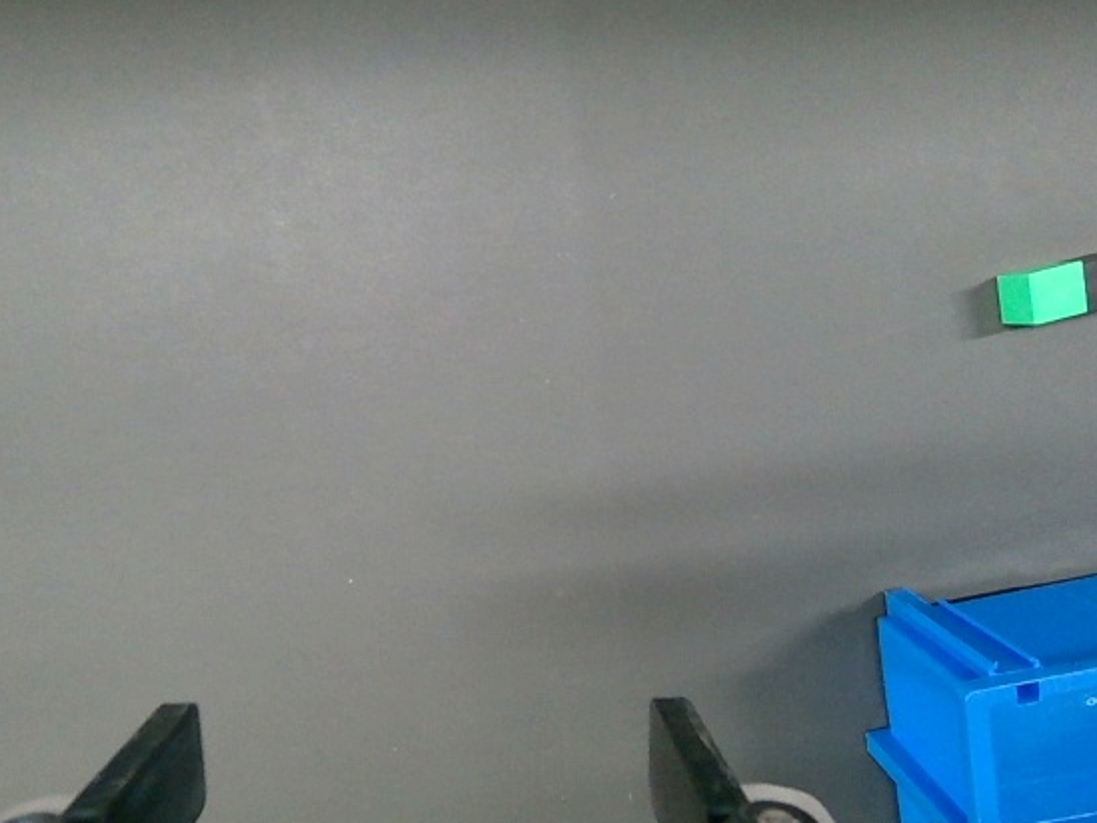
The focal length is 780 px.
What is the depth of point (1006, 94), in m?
0.523
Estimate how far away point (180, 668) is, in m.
0.608
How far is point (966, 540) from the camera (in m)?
0.580
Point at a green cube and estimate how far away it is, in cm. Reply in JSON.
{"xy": [1042, 296], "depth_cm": 52.1}
